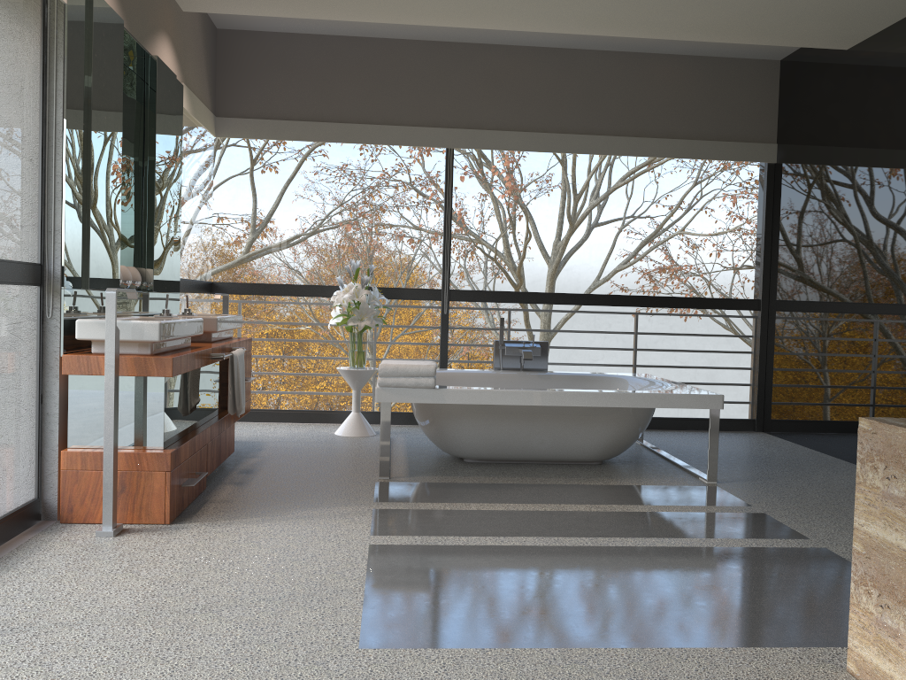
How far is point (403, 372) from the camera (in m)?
4.333
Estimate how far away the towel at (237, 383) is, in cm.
429.5
